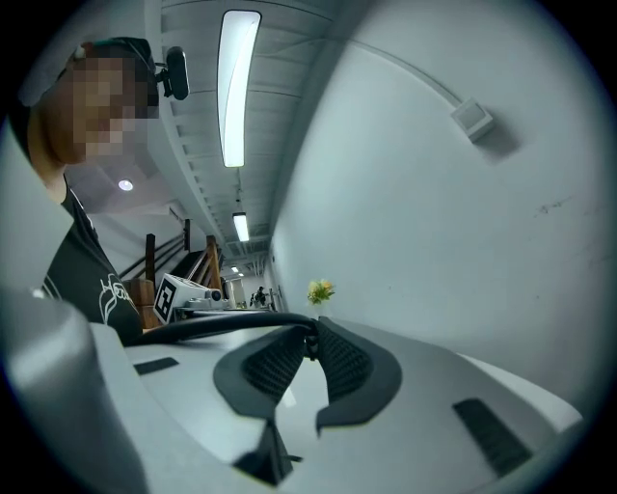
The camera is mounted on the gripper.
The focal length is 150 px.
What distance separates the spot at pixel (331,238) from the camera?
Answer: 0.979 m
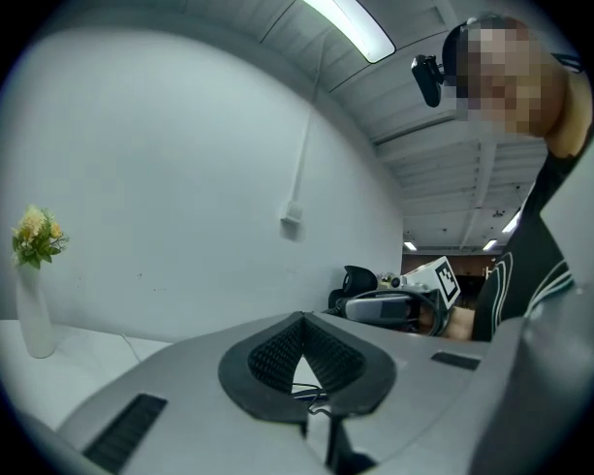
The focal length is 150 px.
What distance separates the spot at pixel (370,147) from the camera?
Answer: 1.384 m
